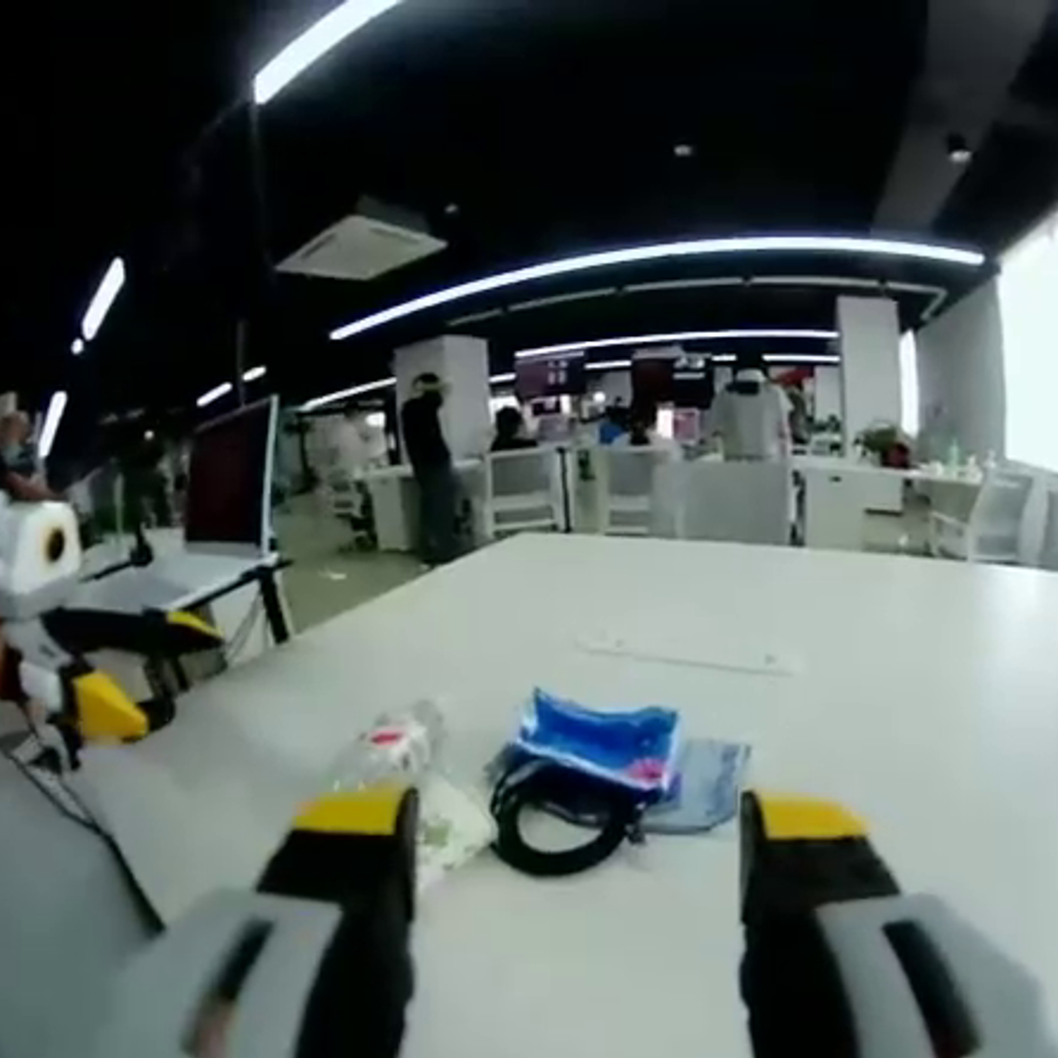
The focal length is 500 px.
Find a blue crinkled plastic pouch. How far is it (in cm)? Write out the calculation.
Position in the image: (625, 748)
Opposite edges: (519, 732), (674, 753)
Size in the image = √((674 - 519)² + (753 - 732)²) = 156 px
Physical size ≈ 12.9 cm
Depth = focal length · physical size / size in the image = 500 · 12.9 / 156 = 41.3 cm
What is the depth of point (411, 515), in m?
4.200
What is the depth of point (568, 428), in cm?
379.5
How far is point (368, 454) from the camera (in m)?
5.280
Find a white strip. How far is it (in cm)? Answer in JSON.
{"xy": [862, 247], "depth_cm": 278.8}
